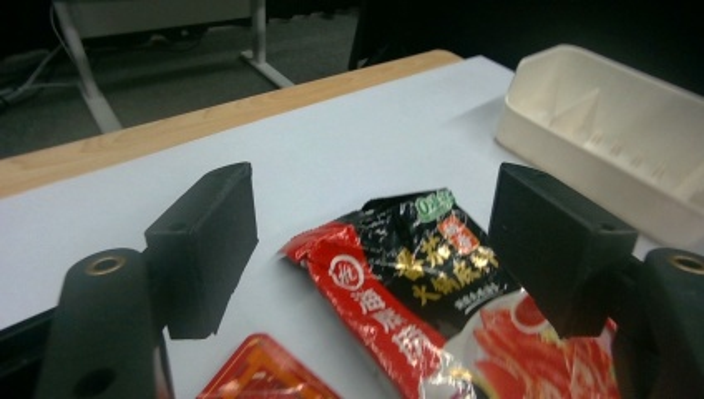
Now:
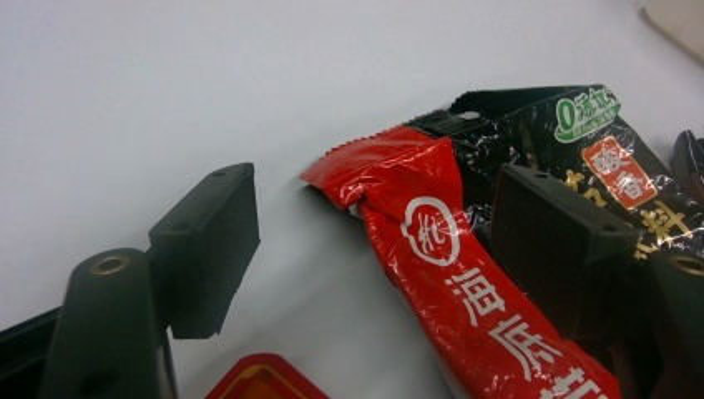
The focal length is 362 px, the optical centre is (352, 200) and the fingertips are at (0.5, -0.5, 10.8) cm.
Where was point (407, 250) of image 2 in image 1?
[332, 282]
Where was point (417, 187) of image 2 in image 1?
[338, 250]
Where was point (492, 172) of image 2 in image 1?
[381, 240]
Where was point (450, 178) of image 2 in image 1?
[357, 245]
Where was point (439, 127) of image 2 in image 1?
[352, 219]
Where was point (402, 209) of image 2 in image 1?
[329, 262]
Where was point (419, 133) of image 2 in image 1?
[341, 223]
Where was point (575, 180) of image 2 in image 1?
[433, 241]
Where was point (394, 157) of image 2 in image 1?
[325, 235]
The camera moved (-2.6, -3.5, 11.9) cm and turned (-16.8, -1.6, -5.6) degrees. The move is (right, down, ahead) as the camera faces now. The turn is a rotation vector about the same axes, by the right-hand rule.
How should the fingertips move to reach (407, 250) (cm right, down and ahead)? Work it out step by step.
In image 1: (332, 282)
Lens distortion: small
Without the rotation = (332, 282) rotated by (16.8, 1.6, 5.6) degrees = (340, 173)
Parallax in y = 173 - 250 = -77 px
Pixels from centre = 173 - 200 = -27 px
Depth = (focal length · move down - pixels from centre · move ahead) / parallax = (362 · (-3.5) - (-27) · 11.9) / (-77) = (-1267 - (-321.3)) / (-77) = -945.7 / (-77) = 12.3 cm
Right of the camera = (x - centre x) · depth / focal length = (407 - 352) · 12.3 / 362 = 1.9 cm
Down from the camera = (y - centre y) · depth / focal length = (250 - 200) · 12.3 / 362 = 1.7 cm
Offset = (right, down, depth) - fingertips = (1.9, 1.7, 12.3) - (0.5, -0.5, 10.8) = (1.4, 2.2, 1.5) cm
If I closed now, would that point be between the fingertips? no
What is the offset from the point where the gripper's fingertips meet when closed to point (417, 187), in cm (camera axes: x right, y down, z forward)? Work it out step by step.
In image 1: (338, 250)
Lens distortion: small
Without the rotation = (338, 250) rotated by (16.8, 1.6, 5.6) degrees = (349, 142)
Parallax in x = 349 - 417 = -68 px
Pixels from centre = 349 - 352 = -3 px
Depth = (focal length · move right - pixels from centre · move ahead) / parallax = (362 · (-2.6) - (-3) · 11.9) / (-68) = (-941.2 - (-35.7)) / (-68) = -905.5 / (-68) = 13.3 cm
Right of the camera = (x - centre x) · depth / focal length = (417 - 352) · 13.3 / 362 = 2.4 cm
Down from the camera = (y - centre y) · depth / focal length = (187 - 200) · 13.3 / 362 = -0.5 cm
Offset = (right, down, depth) - fingertips = (2.4, -0.5, 13.3) - (0.5, -0.5, 10.8) = (1.9, 0.0, 2.5) cm
If I closed now, would that point be between the fingertips? no
